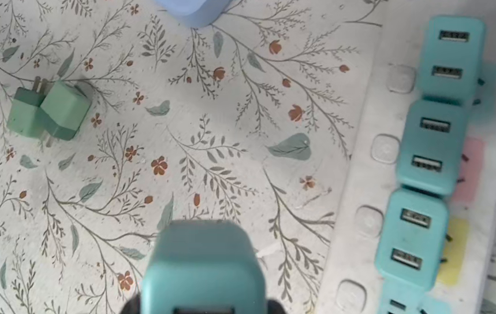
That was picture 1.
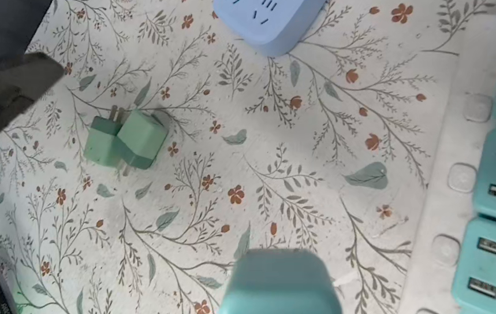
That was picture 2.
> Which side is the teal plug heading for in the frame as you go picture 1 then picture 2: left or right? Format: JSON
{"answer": "right"}
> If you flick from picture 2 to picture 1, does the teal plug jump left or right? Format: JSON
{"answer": "left"}
